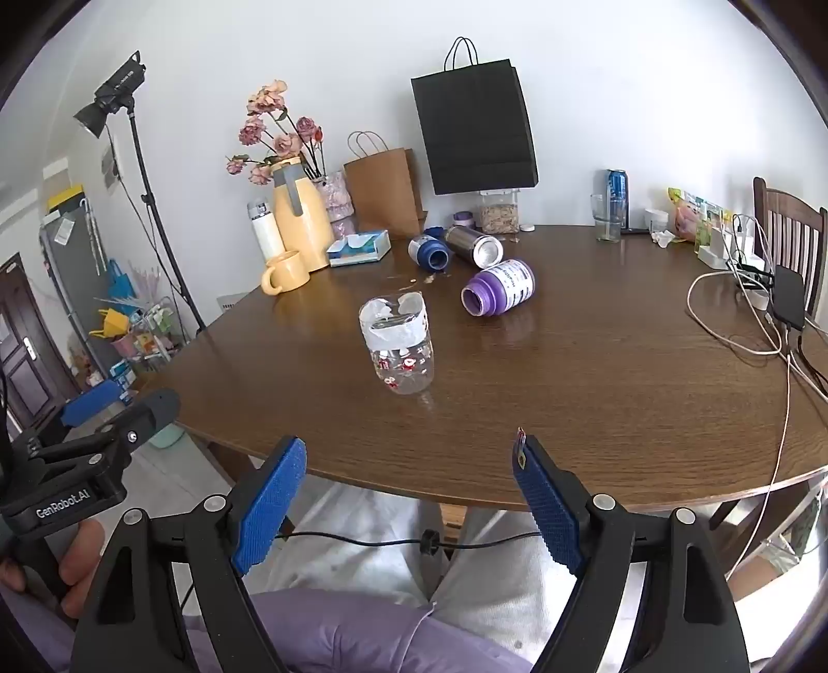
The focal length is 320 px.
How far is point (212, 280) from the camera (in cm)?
130.3
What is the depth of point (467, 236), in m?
0.566
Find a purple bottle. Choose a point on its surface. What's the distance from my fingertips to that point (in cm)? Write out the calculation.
Where the fingertips would meet: at (412, 438), depth ≈ 12.9 cm
Purple bottle: at (498, 288), depth ≈ 38.2 cm
Ahead = object depth - fingertip depth = 38.2 - 12.9 = 25.3 cm
Right of the fingertips ≈ 10.9 cm
Down from the fingertips ≈ -11.5 cm
Total distance = √(ahead² + right² + down²) = √(25.3² + 10.9² + (-11.5)²) = 29.9 cm
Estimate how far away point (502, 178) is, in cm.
61.9
